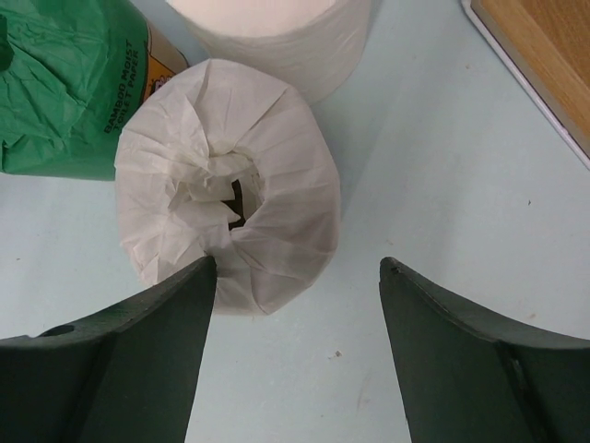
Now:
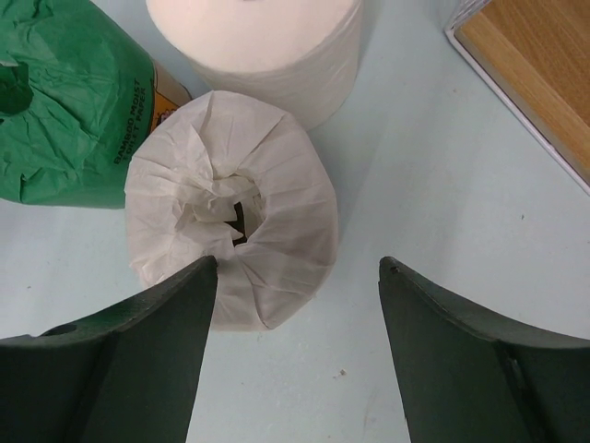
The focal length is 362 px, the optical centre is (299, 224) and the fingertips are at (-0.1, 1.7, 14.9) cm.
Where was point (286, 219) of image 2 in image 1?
[285, 203]
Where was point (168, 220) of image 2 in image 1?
[160, 199]
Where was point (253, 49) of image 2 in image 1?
[257, 11]
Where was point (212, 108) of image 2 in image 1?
[209, 78]
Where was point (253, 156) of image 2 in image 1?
[252, 133]
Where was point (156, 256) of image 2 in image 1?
[148, 236]
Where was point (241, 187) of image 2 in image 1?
[239, 166]
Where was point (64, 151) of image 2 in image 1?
[50, 118]
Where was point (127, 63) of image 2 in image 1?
[118, 21]
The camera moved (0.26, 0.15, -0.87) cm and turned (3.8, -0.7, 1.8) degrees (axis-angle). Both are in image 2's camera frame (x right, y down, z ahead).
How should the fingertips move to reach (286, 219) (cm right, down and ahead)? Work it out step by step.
In image 1: (285, 203)
Lens distortion: small
Without the rotation = (285, 203) rotated by (-3.8, 0.7, -1.8) degrees = (289, 227)
Shift in y = 227 - 219 = 8 px, too small to triangulate
Depth by eye: about 14.9 cm
Right of the camera = (x - centre x) * depth / focal length = (286 - 299) * 14.9 / 362 = -0.5 cm
Down from the camera = (y - centre y) * depth / focal length = (219 - 224) * 14.9 / 362 = -0.2 cm
From the fingertips = (right, down, depth) - fingertips = (-0.5, -0.2, 14.9) - (-0.1, 1.7, 14.9) = (-0.4, -1.9, 0.0) cm
If I closed now, would that point be between the fingertips? maybe
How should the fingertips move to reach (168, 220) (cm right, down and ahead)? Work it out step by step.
In image 1: (160, 199)
Lens distortion: small
Without the rotation = (160, 199) rotated by (-3.8, 0.7, -1.8) degrees = (165, 227)
Shift in y = 227 - 220 = 7 px, too small to triangulate
Depth by eye: about 15.3 cm
Right of the camera = (x - centre x) * depth / focal length = (168 - 299) * 15.3 / 362 = -5.5 cm
Down from the camera = (y - centre y) * depth / focal length = (220 - 224) * 15.3 / 362 = -0.2 cm
From the fingertips = (right, down, depth) - fingertips = (-5.5, -0.2, 15.3) - (-0.1, 1.7, 14.9) = (-5.4, -1.9, 0.4) cm
If I closed now, would that point be between the fingertips? no
